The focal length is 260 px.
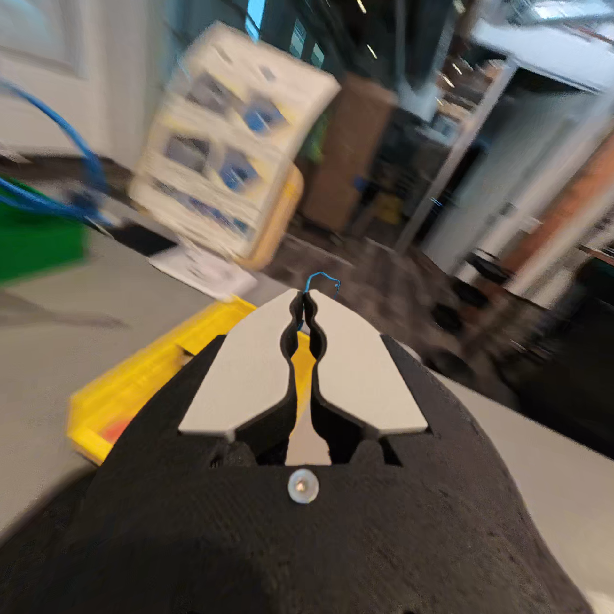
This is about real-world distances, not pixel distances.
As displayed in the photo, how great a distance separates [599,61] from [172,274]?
4.444m

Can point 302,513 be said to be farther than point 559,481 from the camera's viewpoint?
No

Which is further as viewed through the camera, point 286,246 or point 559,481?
point 286,246

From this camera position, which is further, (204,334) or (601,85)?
(601,85)

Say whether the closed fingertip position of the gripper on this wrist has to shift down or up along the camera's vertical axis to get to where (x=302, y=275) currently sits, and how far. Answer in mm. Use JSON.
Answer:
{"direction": "up", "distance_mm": 286}

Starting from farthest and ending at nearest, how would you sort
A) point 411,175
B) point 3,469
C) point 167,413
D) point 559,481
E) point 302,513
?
point 411,175, point 559,481, point 3,469, point 167,413, point 302,513

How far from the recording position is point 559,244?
3.161 metres

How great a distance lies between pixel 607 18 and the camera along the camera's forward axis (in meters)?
2.138

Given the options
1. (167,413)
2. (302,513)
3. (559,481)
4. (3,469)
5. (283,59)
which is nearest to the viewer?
(302,513)

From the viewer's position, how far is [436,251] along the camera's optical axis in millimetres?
4356

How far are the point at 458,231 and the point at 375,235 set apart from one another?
124.6 cm

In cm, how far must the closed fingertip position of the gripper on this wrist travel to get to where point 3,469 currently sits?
40.8

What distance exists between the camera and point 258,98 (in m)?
0.514

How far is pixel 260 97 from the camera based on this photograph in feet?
1.688

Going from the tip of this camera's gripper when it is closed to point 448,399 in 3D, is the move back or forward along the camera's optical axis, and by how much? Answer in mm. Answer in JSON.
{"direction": "back", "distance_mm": 73}

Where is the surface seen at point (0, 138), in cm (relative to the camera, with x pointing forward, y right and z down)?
(217.9, -259.0, -142.2)

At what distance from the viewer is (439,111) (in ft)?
12.981

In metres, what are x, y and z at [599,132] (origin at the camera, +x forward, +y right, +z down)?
(3.061, 3.475, -2.069)

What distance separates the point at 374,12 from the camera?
432.5 cm

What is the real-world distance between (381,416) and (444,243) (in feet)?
15.908

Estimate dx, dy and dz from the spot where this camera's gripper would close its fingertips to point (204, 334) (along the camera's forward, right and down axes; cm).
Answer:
(30.4, -17.8, 5.5)

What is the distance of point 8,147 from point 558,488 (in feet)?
13.174

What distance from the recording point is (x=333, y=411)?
0.069m

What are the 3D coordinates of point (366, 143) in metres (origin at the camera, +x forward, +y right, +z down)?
(2.717, 0.632, -1.722)

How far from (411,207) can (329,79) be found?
13.830 feet

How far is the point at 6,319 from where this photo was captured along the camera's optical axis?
1.360ft

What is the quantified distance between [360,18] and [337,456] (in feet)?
22.957
